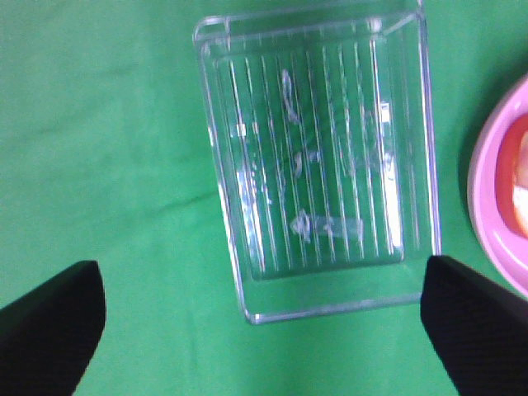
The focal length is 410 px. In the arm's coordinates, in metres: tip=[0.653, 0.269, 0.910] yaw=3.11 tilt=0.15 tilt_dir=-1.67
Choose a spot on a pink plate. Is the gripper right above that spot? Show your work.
Pink plate: at (506, 247)
Going straight down, the gripper lands at: (255, 170)
Offset right in the image ≈ 0.186 m
Offset up in the image ≈ -0.052 m
Image right, in the arm's axes = (cos(yaw), sin(yaw)) = (cos(3.11), sin(3.11)) = (-1.000, 0.032)
Image up, in the arm's axes = (-sin(yaw), cos(yaw)) = (-0.032, -1.000)
Move = offset right · image right + offset up · image up = 0.186 · (-1.000, 0.032) + (-0.052) · (-0.032, -1.000) = (-0.184, 0.058) m
Goal = tip + move = (0.653, 0.269) + (-0.184, 0.058) = (0.469, 0.327) m
Length of the move = √((-0.184)² + 0.058²) = 0.193 m
Lined up (within 0.02 m)? 0.193 ≥ 0.02, so no
